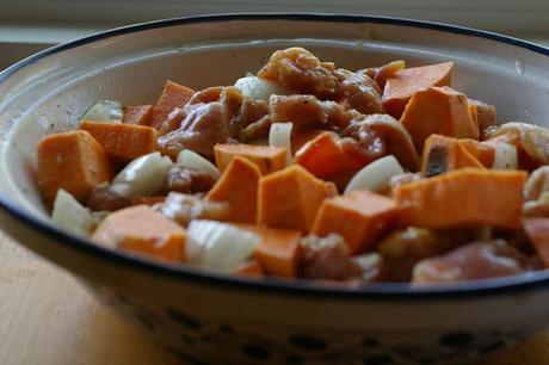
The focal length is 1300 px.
**Question:** What distance is the sliced onion seen at (219,245) from the camera at, in centimeters? Leave out the unit.
**Answer:** 50.6

**Question:** If I'm looking through this camera, how far away is the diced sweet potato seen at (463,199), in centimeters? Leave out the unit.
**Answer:** 51.3

**Question:** Could you estimate how far point (79,226) is from the camera, in centimeters? Leave out the unit.
**Answer:** 55.1

**Question:** How far back from the lens is point (302,236), in centimeters? Leave out the unit.
**Answer:** 52.9

**Question:** Tell me the distance from the camera to point (376,177). Answer in centimeters. Leave out the unit.
**Answer:** 56.8

**Question:** Depth to point (91,181), please. Answer in centimeters. Leave out the unit.
**Answer:** 58.3

